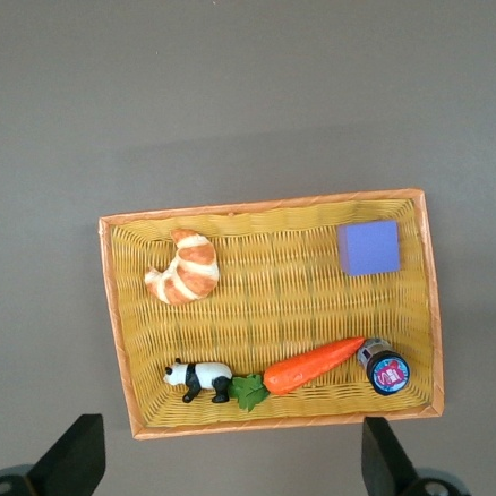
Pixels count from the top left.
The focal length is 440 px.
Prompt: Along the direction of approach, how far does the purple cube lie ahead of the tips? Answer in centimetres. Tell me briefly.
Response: 36.6 cm along the approach axis.

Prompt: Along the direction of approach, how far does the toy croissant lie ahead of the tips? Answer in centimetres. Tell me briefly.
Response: 38.4 cm along the approach axis.

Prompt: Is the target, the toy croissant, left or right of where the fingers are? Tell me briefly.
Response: Easy: left.

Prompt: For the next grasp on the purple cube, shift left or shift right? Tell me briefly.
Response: Going by the photo, right.

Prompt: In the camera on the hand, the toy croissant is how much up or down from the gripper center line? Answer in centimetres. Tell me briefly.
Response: You need 2.7 cm up.

